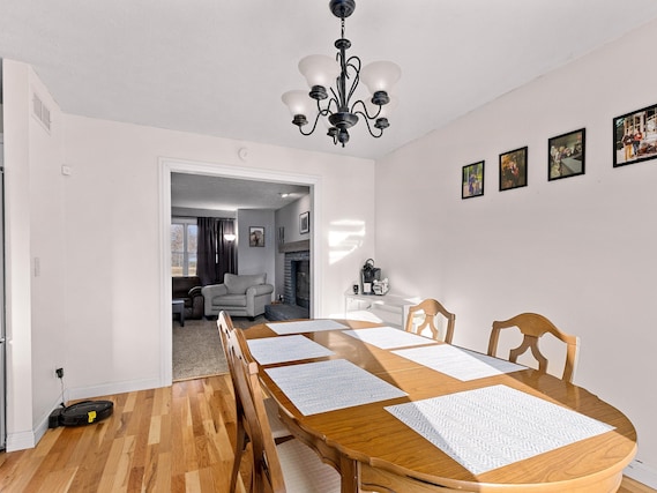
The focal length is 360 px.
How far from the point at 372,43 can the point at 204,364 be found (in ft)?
11.3

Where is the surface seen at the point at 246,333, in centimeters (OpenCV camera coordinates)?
(-48, 51, 215)

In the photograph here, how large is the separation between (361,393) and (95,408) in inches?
98.1

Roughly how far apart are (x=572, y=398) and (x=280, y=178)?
130 inches

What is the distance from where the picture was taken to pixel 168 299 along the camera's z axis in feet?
11.0

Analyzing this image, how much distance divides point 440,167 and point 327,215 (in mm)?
1384

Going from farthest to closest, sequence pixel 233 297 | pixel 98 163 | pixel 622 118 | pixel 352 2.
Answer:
pixel 233 297, pixel 98 163, pixel 622 118, pixel 352 2

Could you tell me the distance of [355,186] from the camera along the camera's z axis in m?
4.31

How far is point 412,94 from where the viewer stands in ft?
8.75

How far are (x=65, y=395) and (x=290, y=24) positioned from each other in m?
3.23

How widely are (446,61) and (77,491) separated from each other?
10.2ft

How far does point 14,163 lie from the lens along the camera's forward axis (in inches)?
88.3

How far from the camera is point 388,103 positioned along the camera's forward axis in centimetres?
166

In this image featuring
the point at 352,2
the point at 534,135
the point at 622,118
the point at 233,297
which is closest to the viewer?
the point at 352,2

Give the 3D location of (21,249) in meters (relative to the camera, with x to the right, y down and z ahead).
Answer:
(-1.88, 0.02, 2.25)

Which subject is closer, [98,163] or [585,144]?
[585,144]

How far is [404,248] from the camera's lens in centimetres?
382

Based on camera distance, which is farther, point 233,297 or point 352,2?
point 233,297

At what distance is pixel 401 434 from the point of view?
897 mm

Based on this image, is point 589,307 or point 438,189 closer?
point 589,307

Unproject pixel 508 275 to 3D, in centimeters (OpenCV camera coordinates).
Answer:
(131, 21, 260)

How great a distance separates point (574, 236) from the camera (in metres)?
2.16

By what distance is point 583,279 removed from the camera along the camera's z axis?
211 cm
